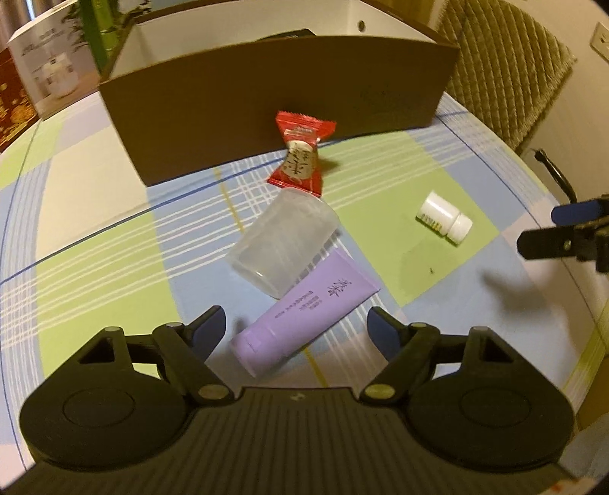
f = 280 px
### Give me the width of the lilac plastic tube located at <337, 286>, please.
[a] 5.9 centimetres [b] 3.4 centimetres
b

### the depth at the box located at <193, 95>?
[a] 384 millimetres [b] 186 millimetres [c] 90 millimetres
b

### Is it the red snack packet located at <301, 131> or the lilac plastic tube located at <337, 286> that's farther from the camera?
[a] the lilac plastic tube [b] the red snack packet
b

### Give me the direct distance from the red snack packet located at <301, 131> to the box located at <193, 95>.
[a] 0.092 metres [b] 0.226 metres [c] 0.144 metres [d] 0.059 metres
a

